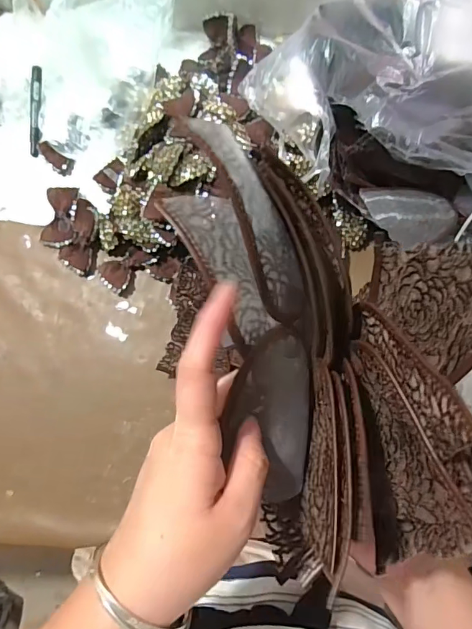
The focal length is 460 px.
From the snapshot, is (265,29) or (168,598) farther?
(265,29)

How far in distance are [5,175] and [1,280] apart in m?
0.16

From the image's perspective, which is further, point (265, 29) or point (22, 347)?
point (265, 29)

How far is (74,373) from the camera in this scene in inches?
26.80

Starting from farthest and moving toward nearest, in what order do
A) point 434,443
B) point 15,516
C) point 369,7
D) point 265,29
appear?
point 265,29 > point 15,516 > point 369,7 > point 434,443

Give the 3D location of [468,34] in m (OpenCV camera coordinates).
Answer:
(0.242, -0.287, 0.483)

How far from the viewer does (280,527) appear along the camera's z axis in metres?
0.28

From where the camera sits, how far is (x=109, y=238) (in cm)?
67.6

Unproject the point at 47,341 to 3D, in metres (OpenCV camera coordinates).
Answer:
(-0.269, 0.042, 0.682)

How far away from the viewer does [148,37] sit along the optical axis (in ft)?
2.15

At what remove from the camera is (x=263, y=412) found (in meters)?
0.26

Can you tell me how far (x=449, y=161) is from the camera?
49.6cm

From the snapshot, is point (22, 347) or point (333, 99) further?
point (22, 347)

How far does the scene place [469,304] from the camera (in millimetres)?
227

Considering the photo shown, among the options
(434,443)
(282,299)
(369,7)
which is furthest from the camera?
(369,7)

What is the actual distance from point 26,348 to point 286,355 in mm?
525

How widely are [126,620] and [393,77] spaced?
19.88 inches

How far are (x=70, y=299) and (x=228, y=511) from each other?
1.785ft

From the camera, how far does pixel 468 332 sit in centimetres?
22.7

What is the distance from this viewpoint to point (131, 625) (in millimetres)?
201

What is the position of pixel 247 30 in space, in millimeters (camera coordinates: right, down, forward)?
(21, -436, 750)

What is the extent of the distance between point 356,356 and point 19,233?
60.0 cm

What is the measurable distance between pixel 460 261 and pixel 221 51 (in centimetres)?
63.4
